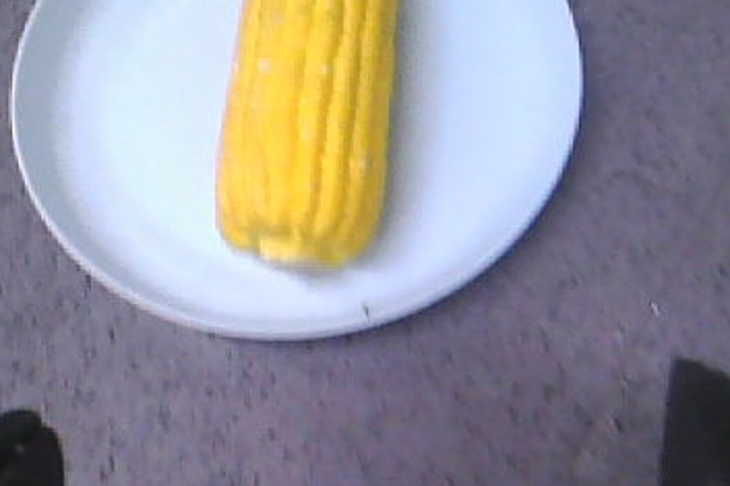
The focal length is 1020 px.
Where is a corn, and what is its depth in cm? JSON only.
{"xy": [317, 27], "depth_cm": 30.4}
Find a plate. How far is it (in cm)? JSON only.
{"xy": [110, 123], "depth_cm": 34.6}
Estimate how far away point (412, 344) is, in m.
0.316
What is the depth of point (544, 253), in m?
0.326
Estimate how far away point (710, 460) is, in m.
0.104
